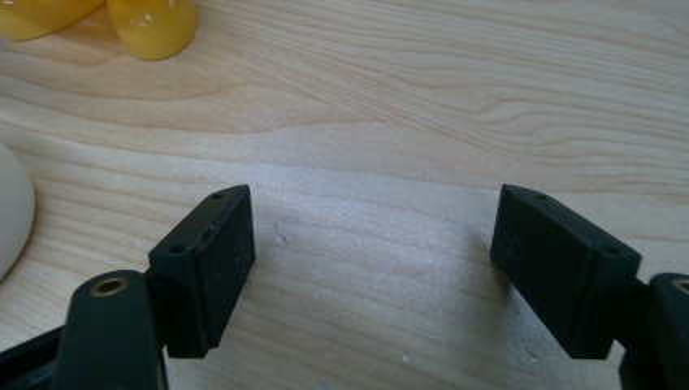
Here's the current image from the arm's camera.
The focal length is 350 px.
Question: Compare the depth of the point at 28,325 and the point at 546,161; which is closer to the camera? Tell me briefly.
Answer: Should be the point at 28,325.

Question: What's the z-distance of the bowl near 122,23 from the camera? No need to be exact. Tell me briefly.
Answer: The depth is 5 inches.

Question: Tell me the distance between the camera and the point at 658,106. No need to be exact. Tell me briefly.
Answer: It's roughly 5 inches from the lens.

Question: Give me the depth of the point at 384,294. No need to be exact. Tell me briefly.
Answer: 4 inches, roughly.

